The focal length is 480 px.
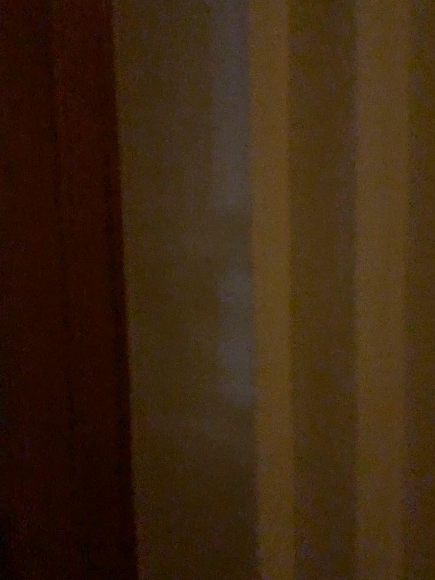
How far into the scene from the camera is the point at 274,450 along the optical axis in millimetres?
1061

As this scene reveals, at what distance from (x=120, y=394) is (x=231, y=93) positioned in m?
0.70

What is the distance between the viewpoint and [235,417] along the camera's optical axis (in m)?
0.97

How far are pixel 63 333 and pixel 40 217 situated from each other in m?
0.25

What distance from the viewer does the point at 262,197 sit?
3.19 ft

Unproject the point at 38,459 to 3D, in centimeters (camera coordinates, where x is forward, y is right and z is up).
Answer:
(99, -37, -36)

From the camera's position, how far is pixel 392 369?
1.17 metres

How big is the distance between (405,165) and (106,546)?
44.4 inches

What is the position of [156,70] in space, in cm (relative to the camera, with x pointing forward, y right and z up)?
(100, -12, 44)

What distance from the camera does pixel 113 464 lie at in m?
1.12

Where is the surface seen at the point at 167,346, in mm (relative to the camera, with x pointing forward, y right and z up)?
(1058, -107, -138)

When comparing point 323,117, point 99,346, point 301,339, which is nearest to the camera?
point 323,117

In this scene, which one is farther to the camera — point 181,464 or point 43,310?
point 181,464

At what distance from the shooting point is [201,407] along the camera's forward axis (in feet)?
3.34

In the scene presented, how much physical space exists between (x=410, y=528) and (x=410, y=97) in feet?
3.68

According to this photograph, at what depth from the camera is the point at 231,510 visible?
3.25 ft

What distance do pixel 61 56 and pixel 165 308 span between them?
0.56 meters

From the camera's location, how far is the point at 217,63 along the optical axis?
2.97 feet

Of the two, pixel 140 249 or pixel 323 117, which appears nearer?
pixel 323 117

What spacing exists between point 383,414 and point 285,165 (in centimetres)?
68

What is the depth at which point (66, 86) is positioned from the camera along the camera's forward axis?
0.99 metres

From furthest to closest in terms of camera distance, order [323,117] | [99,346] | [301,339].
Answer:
1. [99,346]
2. [301,339]
3. [323,117]

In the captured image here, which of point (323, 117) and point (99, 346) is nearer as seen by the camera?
point (323, 117)
